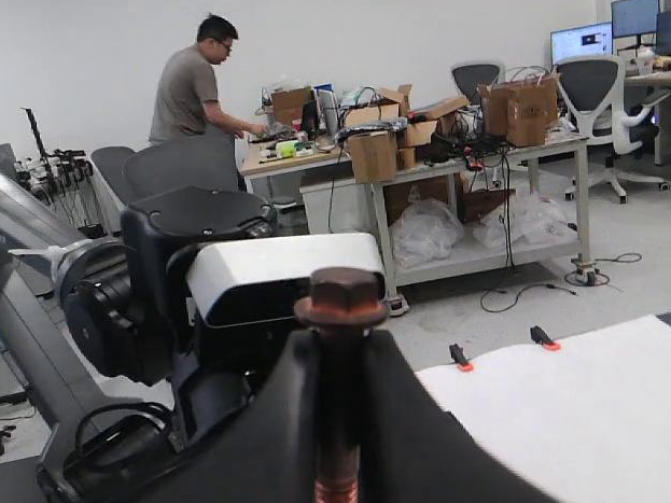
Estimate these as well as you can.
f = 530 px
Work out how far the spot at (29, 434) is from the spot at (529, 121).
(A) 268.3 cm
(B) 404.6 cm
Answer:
A
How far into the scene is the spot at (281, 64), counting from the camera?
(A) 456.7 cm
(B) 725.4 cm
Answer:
A
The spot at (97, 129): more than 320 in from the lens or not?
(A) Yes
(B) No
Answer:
B
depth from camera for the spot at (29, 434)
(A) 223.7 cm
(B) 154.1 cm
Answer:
A
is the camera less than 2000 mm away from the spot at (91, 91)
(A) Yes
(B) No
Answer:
B
